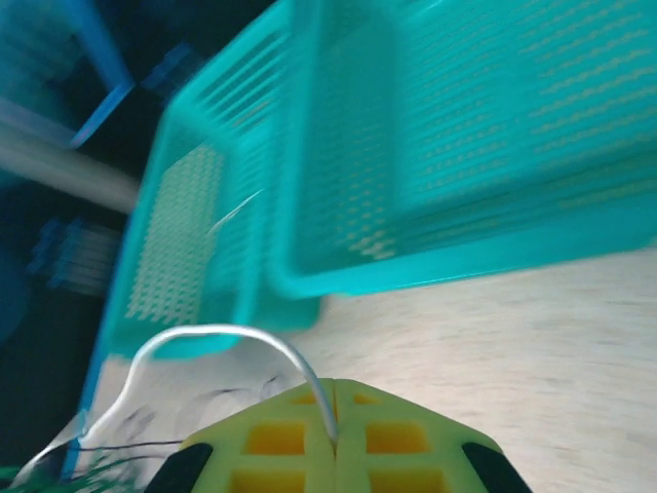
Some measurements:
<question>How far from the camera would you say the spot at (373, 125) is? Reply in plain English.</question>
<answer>The camera sees the spot at (373, 125) at a depth of 350 mm.</answer>
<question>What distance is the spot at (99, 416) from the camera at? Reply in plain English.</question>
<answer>Along the camera's viewing axis, the spot at (99, 416) is 633 mm out.</answer>
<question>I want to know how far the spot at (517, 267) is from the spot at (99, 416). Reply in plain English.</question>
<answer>The distance from the spot at (517, 267) to the spot at (99, 416) is 698 mm.</answer>
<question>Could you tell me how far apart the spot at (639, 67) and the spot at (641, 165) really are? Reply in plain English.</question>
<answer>The vector from the spot at (639, 67) to the spot at (641, 165) has a length of 67 mm.</answer>
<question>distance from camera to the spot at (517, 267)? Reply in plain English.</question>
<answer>The estimated depth of the spot at (517, 267) from the camera is 158 mm.</answer>
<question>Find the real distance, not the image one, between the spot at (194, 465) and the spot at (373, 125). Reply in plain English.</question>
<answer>The actual distance between the spot at (194, 465) and the spot at (373, 125) is close to 329 mm.</answer>
